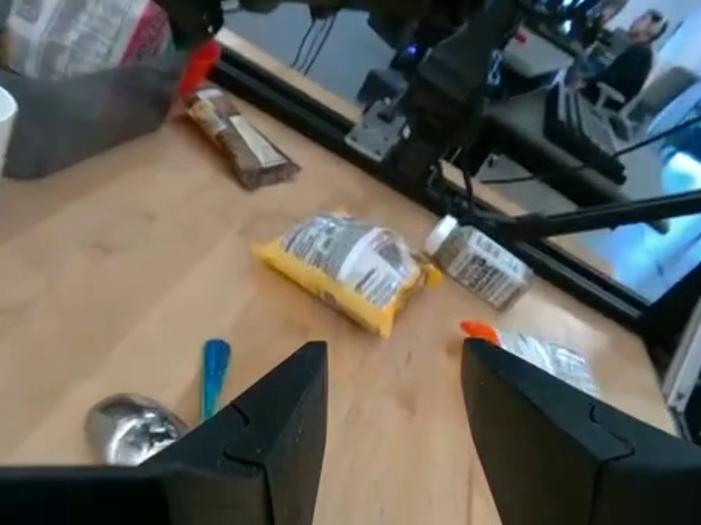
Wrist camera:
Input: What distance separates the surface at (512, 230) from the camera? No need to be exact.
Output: The surface at (512, 230) sits about 59 cm away.
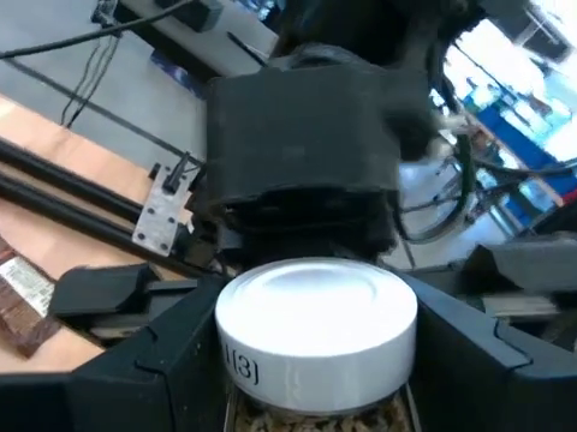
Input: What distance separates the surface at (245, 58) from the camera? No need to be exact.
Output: The surface at (245, 58) sits about 83 cm away.
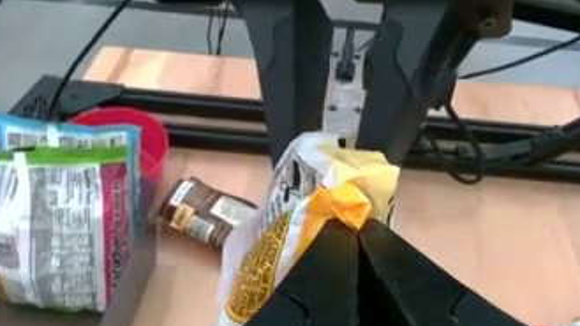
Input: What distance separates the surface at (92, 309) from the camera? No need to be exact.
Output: The surface at (92, 309) sits about 46 cm away.
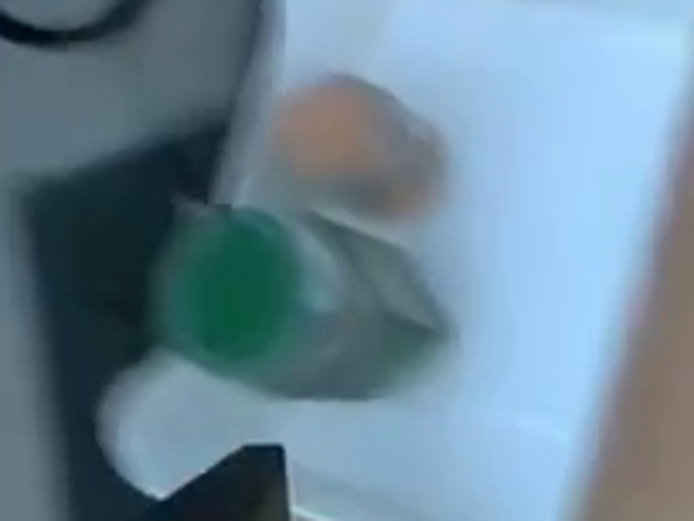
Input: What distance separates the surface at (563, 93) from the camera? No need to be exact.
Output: The surface at (563, 93) sits about 37 cm away.
